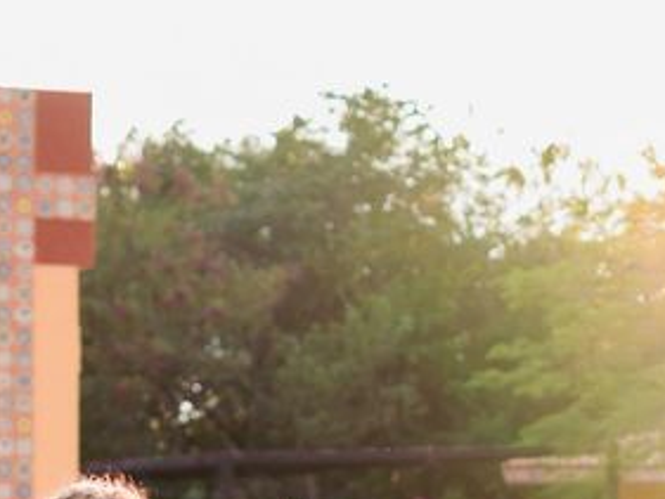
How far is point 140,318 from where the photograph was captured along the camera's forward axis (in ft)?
119

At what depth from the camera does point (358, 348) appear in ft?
122

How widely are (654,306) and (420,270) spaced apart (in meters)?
8.84

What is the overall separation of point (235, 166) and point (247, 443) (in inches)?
182

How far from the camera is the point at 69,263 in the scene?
16.3 metres

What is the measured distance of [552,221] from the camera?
41.8 meters

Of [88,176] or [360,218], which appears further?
[360,218]

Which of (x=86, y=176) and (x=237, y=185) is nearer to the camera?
(x=86, y=176)

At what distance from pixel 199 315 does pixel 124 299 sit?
1.00m

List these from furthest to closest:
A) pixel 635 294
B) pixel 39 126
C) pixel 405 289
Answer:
pixel 405 289 > pixel 635 294 > pixel 39 126

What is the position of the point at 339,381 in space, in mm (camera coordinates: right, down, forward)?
(94, 1744, 36976)

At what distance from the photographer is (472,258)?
3989cm

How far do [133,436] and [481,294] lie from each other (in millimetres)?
5360

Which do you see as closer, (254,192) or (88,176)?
(88,176)

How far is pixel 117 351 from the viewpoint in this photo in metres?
36.2

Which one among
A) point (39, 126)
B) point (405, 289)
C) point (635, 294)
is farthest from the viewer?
point (405, 289)

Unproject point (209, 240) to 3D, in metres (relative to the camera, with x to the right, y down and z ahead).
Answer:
(-1.65, -0.13, 37.83)

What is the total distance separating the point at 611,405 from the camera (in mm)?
31649

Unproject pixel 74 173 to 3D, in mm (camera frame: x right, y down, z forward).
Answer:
(-1484, -436, 16235)

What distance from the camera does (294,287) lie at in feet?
130

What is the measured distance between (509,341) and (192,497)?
478cm

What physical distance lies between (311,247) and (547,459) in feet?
30.2

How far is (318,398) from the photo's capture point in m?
37.3
